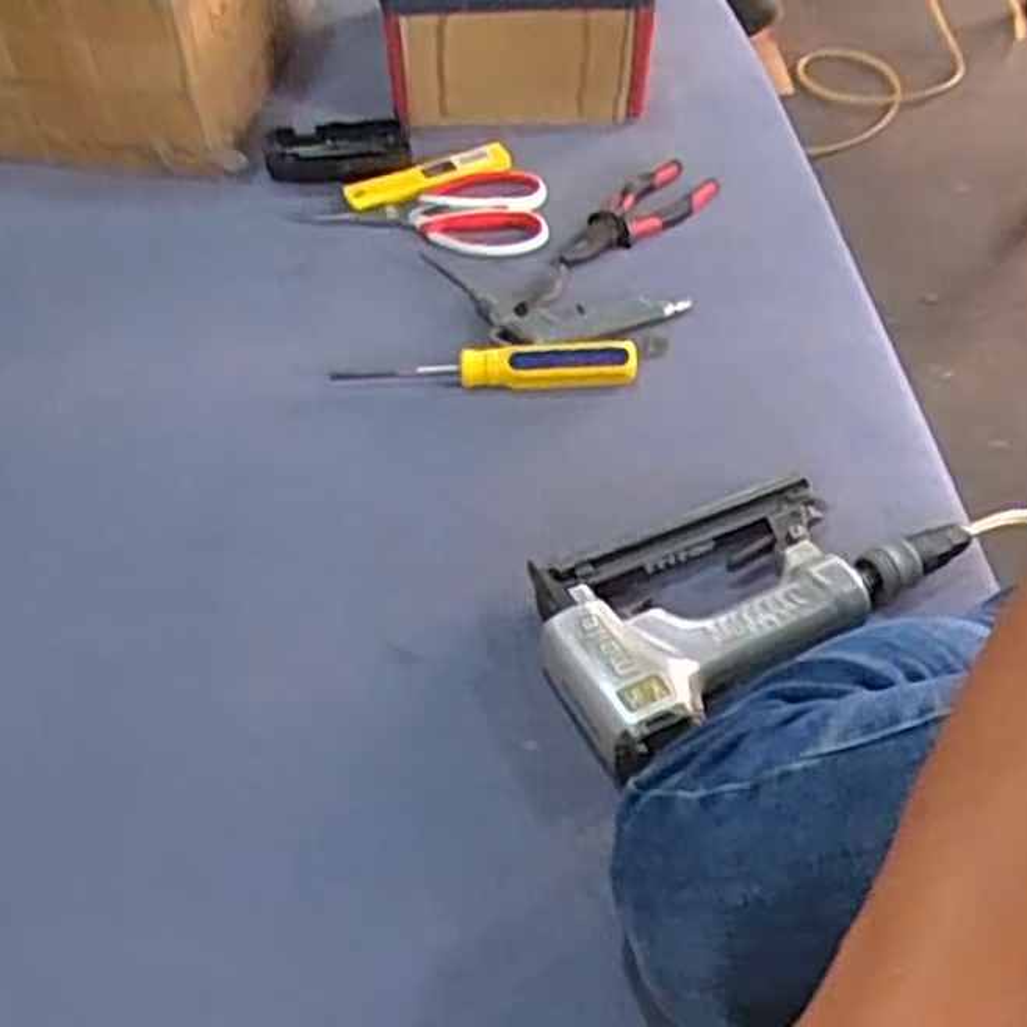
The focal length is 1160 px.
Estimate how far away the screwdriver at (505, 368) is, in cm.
76.4
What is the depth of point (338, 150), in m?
0.905
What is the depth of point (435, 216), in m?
0.869
